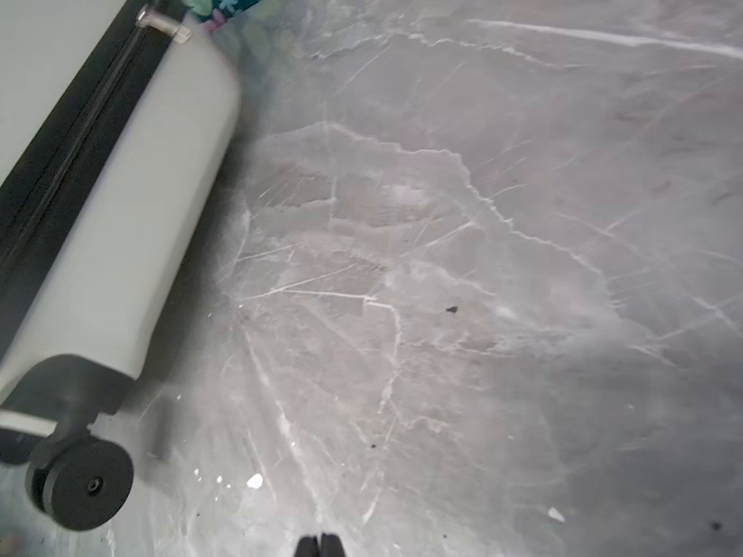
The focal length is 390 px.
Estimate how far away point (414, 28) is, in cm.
31.8
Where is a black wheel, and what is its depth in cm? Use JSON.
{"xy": [90, 476], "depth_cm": 26.7}
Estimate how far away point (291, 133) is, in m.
0.371
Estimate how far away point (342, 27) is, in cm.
38.1
